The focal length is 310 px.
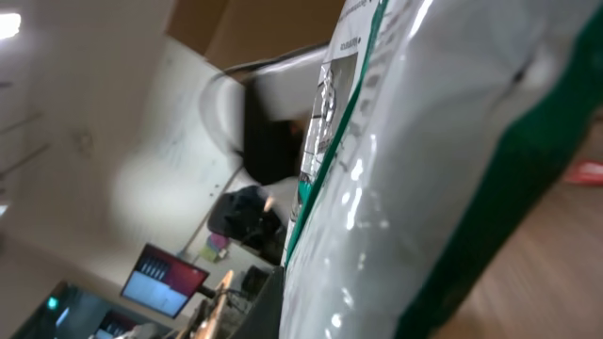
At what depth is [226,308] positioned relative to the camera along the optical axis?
1.554 metres

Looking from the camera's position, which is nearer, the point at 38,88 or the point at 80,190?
the point at 38,88

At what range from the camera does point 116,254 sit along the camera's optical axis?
10.469 feet

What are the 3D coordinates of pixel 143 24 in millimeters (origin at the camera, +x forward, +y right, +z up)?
(2243, -1148, 1072)

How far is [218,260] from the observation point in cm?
324.3

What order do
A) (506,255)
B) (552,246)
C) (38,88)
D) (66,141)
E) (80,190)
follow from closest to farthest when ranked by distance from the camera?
1. (552,246)
2. (506,255)
3. (38,88)
4. (66,141)
5. (80,190)

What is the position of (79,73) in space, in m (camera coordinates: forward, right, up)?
(2.378, -1.722, 0.745)

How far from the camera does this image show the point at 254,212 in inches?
101.76

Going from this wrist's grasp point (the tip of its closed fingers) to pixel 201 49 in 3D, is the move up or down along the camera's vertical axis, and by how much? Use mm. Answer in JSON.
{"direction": "up", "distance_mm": 388}

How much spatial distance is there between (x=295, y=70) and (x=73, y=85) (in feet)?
9.292

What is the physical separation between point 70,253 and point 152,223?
99.4cm

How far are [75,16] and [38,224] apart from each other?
6.834 ft

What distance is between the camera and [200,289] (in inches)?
63.13

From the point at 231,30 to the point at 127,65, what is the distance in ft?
6.318

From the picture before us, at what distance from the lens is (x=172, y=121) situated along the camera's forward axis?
259.0 centimetres

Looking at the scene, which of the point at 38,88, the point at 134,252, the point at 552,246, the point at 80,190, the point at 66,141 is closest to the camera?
the point at 552,246

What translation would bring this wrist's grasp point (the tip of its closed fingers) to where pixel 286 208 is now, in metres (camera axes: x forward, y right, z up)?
(0.286, -0.014, -0.015)

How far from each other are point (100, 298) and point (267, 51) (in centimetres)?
366.0

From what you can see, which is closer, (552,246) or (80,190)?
(552,246)

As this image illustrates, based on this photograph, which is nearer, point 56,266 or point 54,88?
point 54,88

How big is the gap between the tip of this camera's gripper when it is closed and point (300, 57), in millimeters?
252

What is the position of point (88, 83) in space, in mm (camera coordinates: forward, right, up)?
(2415, -1680, 681)

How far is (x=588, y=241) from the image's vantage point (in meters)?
0.346

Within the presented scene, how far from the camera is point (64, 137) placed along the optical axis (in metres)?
2.610

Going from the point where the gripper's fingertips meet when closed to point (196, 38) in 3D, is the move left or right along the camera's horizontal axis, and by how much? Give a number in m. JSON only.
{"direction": "left", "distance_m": 0.297}

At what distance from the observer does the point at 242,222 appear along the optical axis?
259.4 cm

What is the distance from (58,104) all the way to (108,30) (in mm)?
782
